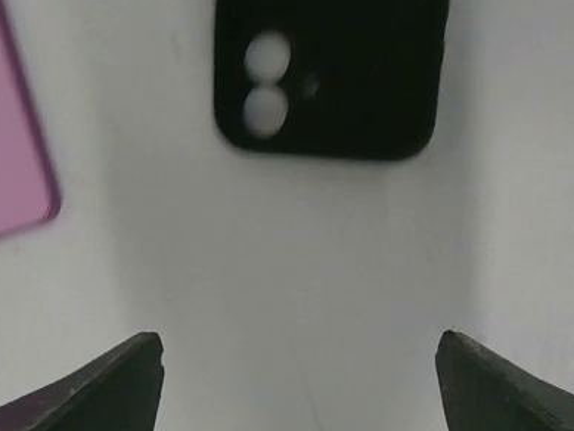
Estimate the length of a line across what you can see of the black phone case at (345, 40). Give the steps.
True size ≈ 8.3 cm
Opposite edges: (213, 36), (444, 43)
Size in the image = √((444 - 213)² + (43 - 36)²) = 231 px
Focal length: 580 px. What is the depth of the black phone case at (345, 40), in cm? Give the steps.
Depth = focal length · true size / size in the image = 580 · 8.3 / 231 = 20.8 cm
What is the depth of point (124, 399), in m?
0.119
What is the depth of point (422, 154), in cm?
20.4
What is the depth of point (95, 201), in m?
0.242
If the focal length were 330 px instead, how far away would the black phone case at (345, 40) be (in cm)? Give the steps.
Depth = focal length · true size / size in the image = 330 · 8.3 / 231 = 11.9 cm
